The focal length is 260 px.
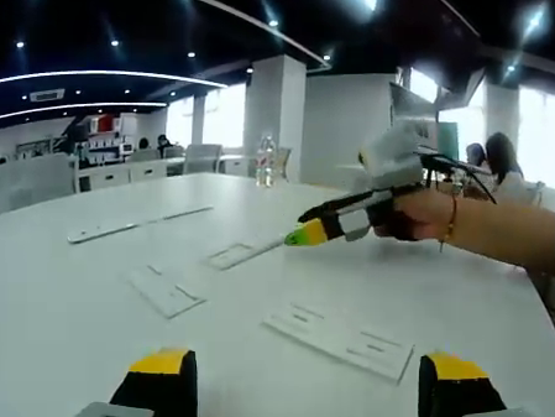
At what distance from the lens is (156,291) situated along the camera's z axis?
8.56 inches

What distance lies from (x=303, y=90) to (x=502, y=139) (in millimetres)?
3669

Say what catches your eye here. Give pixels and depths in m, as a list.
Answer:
- smaller plate [166, 291]: 0.219 m
- thin long rail [136, 222]: 0.427 m
- wider plate [341, 340]: 0.164 m

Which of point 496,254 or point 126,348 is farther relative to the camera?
point 496,254

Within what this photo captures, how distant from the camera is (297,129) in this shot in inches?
176.13

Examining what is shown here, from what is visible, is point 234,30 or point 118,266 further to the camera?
point 234,30

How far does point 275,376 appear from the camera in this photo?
0.432 ft

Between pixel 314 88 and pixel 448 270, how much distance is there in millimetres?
5421

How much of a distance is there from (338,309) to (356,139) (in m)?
4.897

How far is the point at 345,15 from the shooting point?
2731 millimetres

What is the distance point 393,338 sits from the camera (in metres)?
0.163

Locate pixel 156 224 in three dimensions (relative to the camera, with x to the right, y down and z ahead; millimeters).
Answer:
(-211, 24, 419)

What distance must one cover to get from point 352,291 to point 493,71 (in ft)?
17.283

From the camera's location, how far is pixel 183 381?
0.078 m

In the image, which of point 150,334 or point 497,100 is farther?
point 497,100

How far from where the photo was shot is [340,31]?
10.506 ft

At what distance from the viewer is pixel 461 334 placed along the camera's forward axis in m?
0.154

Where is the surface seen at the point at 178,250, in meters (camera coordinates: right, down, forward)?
(-0.127, 0.051, 0.314)
